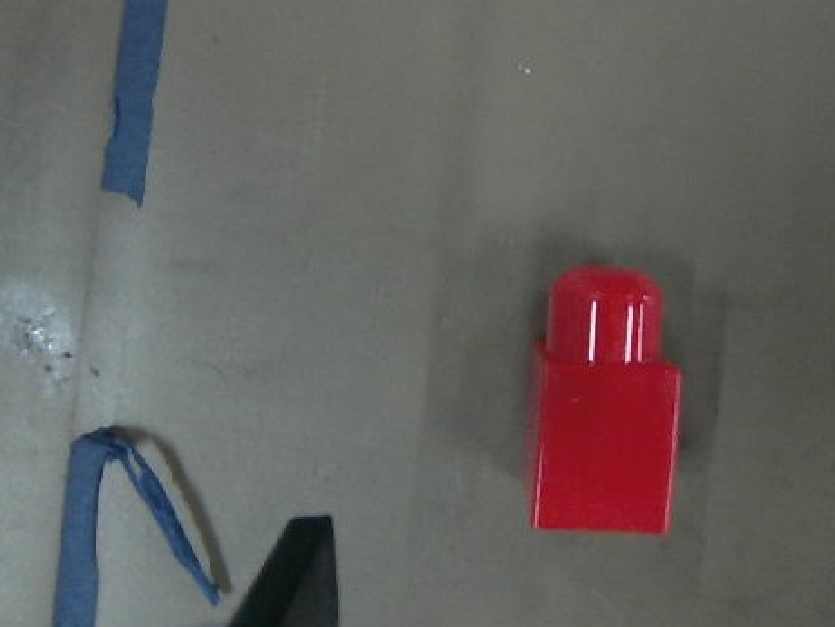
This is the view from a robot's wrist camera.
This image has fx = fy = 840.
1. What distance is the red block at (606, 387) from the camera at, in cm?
About 17 cm.
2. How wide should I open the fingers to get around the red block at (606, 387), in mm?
Maybe 29 mm.
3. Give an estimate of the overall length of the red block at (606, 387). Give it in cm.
My estimate is 5 cm.
